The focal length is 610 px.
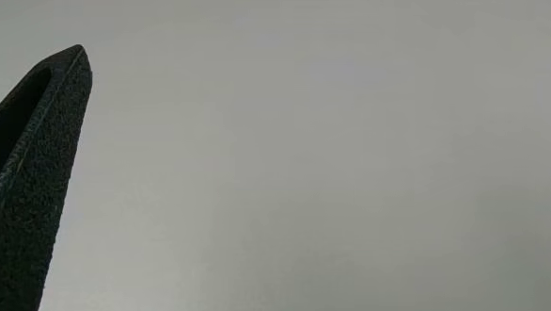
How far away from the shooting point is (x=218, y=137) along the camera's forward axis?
0.305 metres

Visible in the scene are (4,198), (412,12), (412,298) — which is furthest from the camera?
(412,12)

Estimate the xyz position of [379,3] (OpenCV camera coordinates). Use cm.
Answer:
(6.6, -9.6, 37.4)

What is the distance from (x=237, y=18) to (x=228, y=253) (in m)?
0.167

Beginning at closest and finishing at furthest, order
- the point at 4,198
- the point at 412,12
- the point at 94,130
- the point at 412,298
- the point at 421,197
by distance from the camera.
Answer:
the point at 4,198
the point at 412,298
the point at 421,197
the point at 94,130
the point at 412,12

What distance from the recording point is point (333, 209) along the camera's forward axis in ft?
0.891

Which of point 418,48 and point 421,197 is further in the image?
point 418,48

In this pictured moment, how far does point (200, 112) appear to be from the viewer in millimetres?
317

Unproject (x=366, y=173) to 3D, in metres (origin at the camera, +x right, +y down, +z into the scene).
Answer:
(0.042, 0.008, 0.283)

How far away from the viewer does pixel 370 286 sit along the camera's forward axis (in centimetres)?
24.6

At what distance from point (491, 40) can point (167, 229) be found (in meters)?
0.210

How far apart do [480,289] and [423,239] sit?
3.0 cm

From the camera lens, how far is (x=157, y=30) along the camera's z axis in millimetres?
366

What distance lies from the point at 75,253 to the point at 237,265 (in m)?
0.070

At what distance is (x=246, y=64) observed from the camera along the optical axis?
34.1cm

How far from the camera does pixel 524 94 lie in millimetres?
311

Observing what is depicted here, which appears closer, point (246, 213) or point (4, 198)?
point (4, 198)

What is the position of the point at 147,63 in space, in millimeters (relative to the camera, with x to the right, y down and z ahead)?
(-73, -53, 345)

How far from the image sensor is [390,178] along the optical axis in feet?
0.921

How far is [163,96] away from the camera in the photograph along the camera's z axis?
1.071 feet

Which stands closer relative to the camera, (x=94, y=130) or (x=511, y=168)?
(x=511, y=168)

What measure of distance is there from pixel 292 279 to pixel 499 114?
137 millimetres

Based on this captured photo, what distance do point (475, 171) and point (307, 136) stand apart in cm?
8.1
